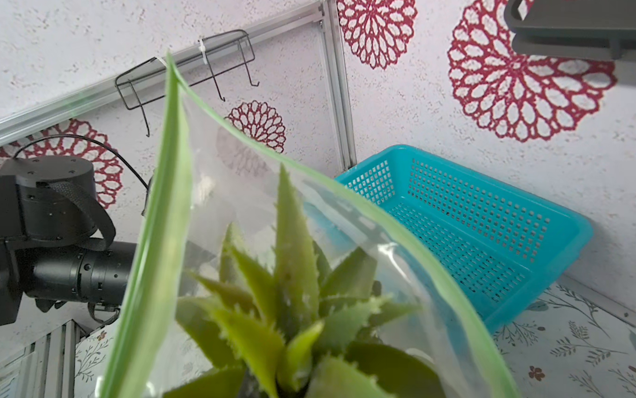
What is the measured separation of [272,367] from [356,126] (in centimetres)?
76.5

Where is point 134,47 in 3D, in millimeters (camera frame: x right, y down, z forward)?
(-317, -242, 510)

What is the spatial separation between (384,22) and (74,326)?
33.21 inches

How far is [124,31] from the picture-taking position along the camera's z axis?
1.617ft

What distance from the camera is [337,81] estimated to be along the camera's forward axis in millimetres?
754

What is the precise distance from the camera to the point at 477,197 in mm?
563

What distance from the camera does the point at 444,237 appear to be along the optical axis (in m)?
0.603

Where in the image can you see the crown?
(284, 309)

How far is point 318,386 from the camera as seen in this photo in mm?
71

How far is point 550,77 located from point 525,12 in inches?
3.85

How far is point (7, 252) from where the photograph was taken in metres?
0.231

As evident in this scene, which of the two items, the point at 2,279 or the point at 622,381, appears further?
the point at 622,381

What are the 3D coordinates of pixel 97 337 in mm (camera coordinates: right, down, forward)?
(-431, 251, 576)

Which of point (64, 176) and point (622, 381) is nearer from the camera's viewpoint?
point (64, 176)

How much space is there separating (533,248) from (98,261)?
1.883 feet

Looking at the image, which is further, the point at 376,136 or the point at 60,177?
the point at 376,136

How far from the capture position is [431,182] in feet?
2.088

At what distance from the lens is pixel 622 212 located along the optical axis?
1.432ft
